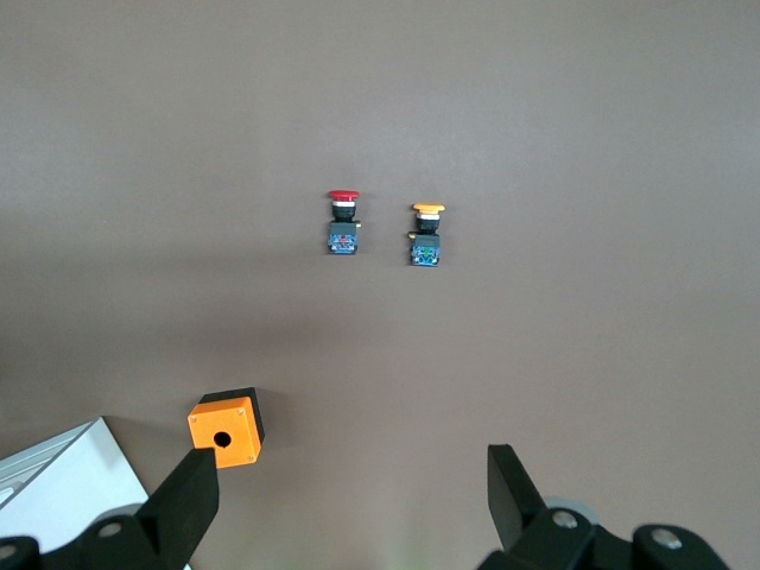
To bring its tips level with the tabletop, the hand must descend 0.45 meters.
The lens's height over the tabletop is 0.60 meters.
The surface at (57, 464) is 0.11 meters above the tabletop.
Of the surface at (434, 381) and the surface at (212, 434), the surface at (434, 381) is lower.
